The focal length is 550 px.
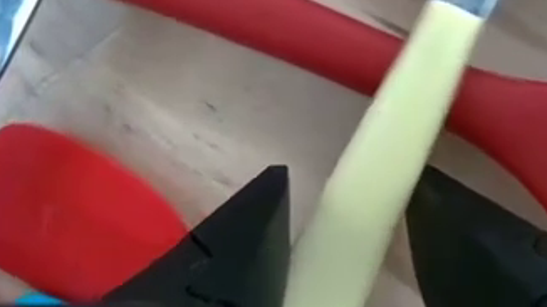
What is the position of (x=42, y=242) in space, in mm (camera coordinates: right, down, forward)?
(-54, 21, 133)

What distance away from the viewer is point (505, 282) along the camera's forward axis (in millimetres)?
67

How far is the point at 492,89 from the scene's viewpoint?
0.319ft

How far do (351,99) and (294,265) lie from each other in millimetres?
42

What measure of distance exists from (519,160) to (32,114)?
0.369ft

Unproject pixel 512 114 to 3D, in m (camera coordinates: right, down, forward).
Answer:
(0.043, -0.007, 0.095)

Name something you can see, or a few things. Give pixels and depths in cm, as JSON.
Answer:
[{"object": "long red slotted spoon", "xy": [495, 121], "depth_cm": 9.7}, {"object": "metal knife", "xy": [386, 145], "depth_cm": 8.9}, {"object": "red spatula", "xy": [61, 213], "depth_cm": 13.2}]

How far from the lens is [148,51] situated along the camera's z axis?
0.424 ft

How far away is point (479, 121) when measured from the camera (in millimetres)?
98

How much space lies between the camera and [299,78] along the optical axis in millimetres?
120

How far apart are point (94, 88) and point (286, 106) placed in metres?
0.048

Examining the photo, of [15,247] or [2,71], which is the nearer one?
[2,71]

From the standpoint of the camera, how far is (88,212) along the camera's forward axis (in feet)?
0.429

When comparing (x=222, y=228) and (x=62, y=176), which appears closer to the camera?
(x=222, y=228)

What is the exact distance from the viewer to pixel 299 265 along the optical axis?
0.090 meters

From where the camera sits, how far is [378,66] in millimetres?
104

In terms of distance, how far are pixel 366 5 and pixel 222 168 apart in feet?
0.159

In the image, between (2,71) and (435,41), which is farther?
(2,71)
